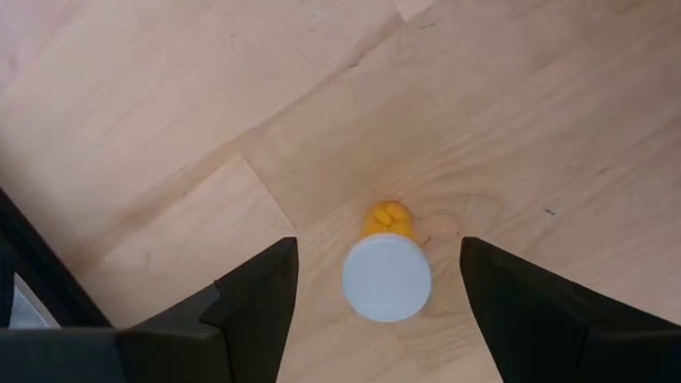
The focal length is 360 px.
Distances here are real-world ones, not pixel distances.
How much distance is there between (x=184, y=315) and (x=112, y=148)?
15.0 centimetres

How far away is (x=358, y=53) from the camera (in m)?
0.15

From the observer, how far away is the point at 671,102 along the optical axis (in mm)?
141

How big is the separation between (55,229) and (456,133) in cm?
21.0

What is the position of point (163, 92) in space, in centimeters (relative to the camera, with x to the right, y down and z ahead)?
(-8.3, -4.7, 16.8)

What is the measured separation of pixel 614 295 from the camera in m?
0.16

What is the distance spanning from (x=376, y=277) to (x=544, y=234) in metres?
0.10

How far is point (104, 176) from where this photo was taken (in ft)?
0.59

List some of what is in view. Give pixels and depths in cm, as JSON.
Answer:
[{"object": "white cap", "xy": [387, 279], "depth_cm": 10.0}]

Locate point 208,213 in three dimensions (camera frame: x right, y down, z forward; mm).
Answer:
(-65, 11, 177)

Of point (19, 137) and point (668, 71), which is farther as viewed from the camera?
point (19, 137)

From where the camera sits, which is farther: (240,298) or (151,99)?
(151,99)

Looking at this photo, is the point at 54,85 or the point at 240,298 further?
the point at 54,85

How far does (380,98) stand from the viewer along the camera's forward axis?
0.16m

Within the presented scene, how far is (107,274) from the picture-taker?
19.1 centimetres

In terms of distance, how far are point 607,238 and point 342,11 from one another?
5.97 inches

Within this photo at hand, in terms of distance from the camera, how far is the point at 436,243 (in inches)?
6.46

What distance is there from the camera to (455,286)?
167 millimetres
